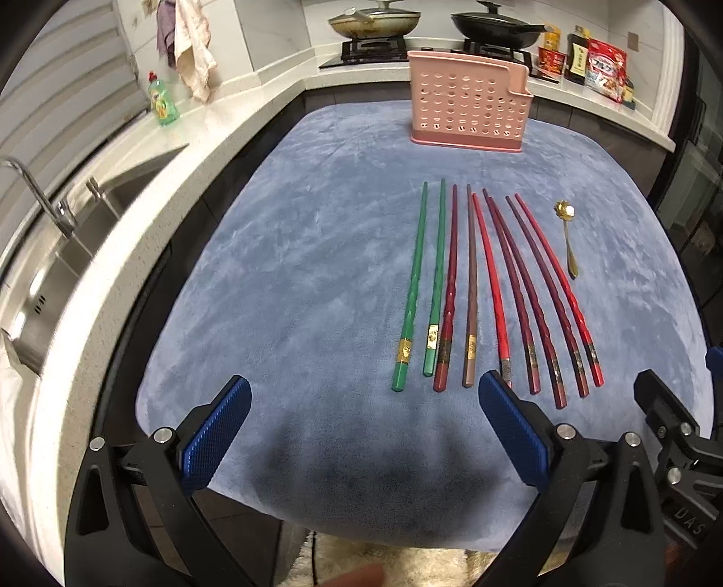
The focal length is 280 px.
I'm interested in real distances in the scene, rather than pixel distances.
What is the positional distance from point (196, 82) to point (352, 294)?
0.870 metres

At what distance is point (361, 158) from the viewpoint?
0.361 metres

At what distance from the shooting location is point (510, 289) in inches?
8.73

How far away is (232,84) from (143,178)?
1.381 ft

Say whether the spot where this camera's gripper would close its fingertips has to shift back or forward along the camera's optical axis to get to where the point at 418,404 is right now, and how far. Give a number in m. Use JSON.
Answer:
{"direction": "forward", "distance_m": 0.050}

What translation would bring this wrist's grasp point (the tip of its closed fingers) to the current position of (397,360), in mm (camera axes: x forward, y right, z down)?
(66, 26, 14)

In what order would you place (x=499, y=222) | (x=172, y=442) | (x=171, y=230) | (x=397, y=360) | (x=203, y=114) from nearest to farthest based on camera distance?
(x=172, y=442) < (x=397, y=360) < (x=499, y=222) < (x=171, y=230) < (x=203, y=114)

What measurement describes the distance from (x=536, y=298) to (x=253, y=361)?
0.813ft

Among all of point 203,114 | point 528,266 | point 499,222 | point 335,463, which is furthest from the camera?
point 203,114

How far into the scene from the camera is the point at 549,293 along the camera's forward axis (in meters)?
0.215

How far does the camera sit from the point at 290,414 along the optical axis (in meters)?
0.185

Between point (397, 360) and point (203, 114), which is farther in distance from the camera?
point (203, 114)

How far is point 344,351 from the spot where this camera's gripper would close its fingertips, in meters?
0.080

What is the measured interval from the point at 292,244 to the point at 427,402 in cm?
19.9

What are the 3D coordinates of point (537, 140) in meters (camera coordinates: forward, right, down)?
(0.380, 0.324, -0.283)

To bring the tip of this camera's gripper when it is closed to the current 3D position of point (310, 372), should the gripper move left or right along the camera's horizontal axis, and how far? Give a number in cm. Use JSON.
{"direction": "left", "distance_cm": 3.9}

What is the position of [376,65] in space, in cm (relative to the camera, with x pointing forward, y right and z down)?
(58.6, 3.9, -64.1)

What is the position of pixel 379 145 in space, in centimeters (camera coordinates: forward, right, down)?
(37.9, 2.6, -22.4)

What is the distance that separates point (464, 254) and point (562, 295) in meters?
0.107

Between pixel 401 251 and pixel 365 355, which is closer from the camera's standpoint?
pixel 365 355

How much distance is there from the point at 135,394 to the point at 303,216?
0.972 ft

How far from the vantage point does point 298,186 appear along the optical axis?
0.337 meters

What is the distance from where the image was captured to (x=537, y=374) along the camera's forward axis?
17.4 centimetres

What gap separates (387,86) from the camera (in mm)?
594

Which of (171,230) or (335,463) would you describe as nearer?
(335,463)

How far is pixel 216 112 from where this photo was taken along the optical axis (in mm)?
520

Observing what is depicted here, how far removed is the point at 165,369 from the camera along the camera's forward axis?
0.213m
